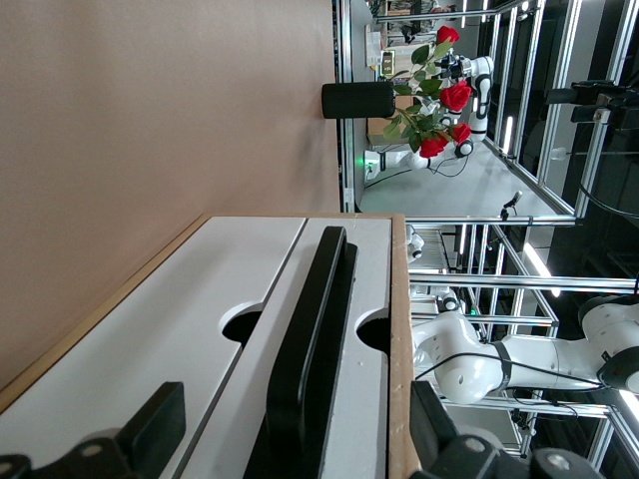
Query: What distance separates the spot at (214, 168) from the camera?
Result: 42.8 cm.
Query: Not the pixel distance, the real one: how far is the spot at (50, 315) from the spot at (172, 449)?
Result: 13.8 cm.
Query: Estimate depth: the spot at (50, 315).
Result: 22.2 cm.
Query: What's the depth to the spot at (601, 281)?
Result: 140.6 cm.
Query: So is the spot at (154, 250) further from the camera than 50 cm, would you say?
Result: No.
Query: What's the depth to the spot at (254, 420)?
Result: 17.5 cm.
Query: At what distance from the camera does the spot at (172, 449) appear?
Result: 13.8 cm.
